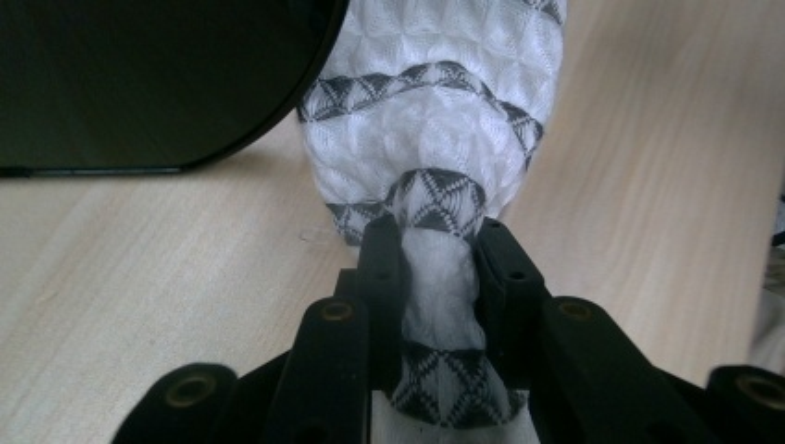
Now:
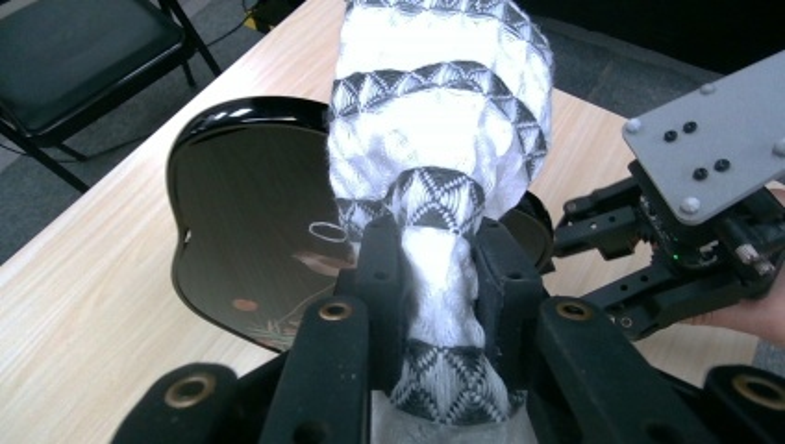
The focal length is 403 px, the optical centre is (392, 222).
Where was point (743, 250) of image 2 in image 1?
out of view
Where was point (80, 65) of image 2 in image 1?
out of view
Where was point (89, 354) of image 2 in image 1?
out of view
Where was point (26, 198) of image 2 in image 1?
out of view
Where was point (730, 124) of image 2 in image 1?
out of view
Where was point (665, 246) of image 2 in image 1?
out of view
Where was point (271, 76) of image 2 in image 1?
out of view
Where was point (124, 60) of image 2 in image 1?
out of view
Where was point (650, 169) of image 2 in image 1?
out of view
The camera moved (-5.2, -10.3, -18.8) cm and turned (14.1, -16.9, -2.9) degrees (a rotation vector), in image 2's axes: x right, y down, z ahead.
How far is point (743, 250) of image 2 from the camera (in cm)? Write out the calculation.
In image 1: out of view, so can't triangulate
Depth by eye ~ 16.1 cm
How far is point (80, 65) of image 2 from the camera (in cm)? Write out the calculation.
In image 1: out of view, so can't triangulate
Depth by eye ~ 82.8 cm
